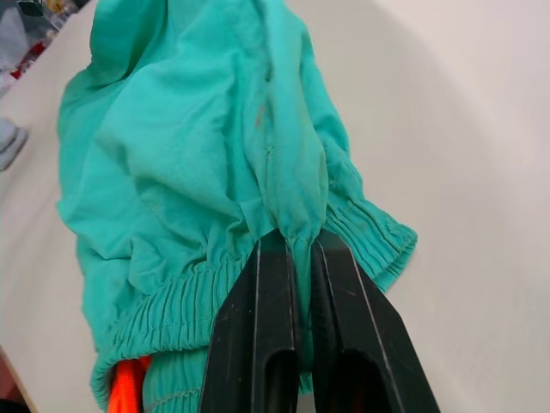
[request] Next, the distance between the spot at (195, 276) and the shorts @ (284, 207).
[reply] 0.044 m
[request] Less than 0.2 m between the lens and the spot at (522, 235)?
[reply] yes
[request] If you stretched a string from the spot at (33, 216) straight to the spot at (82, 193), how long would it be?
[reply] 0.198 m
